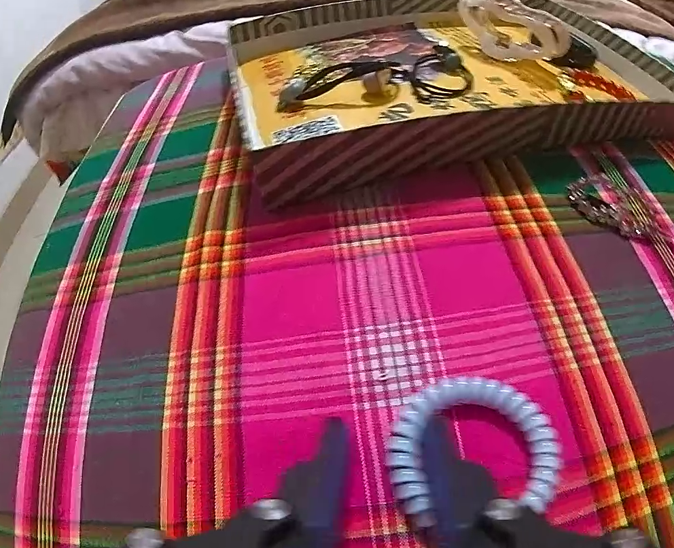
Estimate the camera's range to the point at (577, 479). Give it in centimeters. approximately 10.5 cm
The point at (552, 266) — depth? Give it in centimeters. approximately 16.0 cm
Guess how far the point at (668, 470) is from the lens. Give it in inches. approximately 3.9 in
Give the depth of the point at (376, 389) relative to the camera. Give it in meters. approximately 0.135 m
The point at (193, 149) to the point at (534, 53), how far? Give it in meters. approximately 0.253 m
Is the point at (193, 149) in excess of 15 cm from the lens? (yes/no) yes
